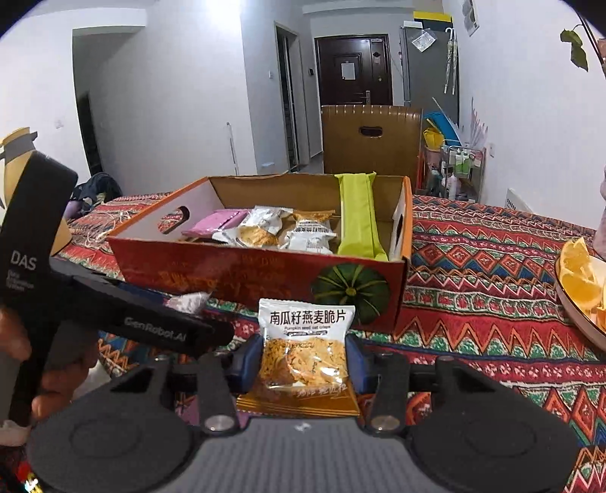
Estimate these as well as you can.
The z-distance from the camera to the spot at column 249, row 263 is 8.6 in.
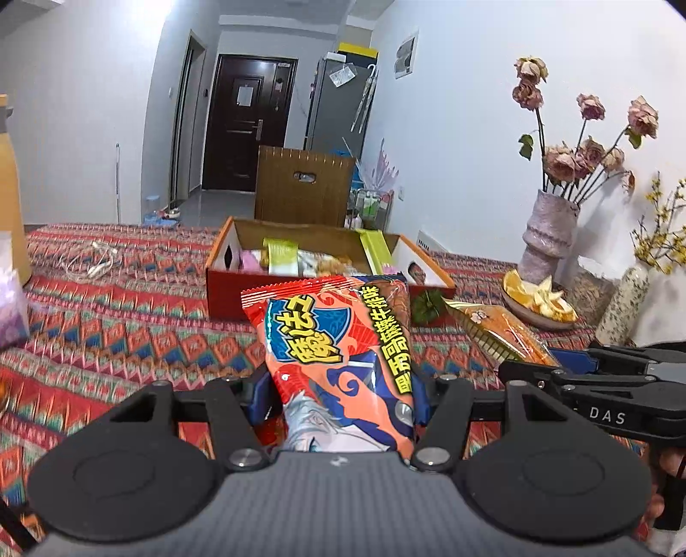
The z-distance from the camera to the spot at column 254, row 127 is 165.0 in.
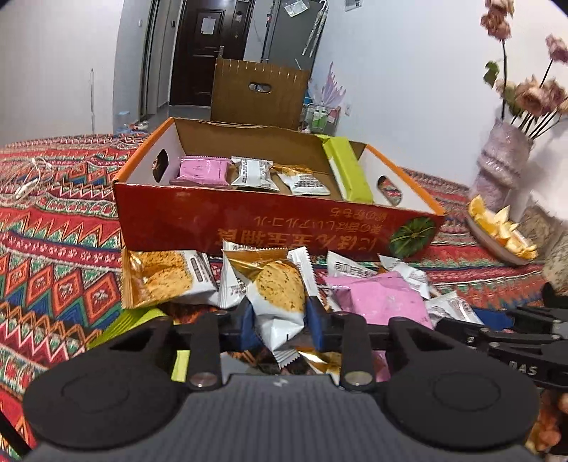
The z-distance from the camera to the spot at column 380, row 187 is 14.9 in.
